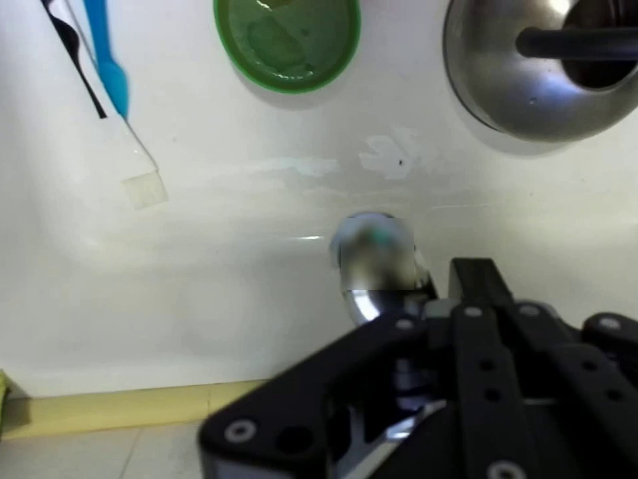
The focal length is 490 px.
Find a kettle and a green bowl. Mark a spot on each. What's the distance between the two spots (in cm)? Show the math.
Kettle: pixel (568, 74), depth ≈ 38.2 cm
Green bowl: pixel (288, 37), depth ≈ 41.8 cm
Gap in the image plane ≈ 23.1 cm
Depth gap = 41.8 - 38.2 = 3.6 cm
Total distance = √(gap in the image plane² + depth gap²) = √(23.1² + 3.6²) = 23.4 cm
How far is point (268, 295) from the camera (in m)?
0.46
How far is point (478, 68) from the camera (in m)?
0.42
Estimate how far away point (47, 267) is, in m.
0.45
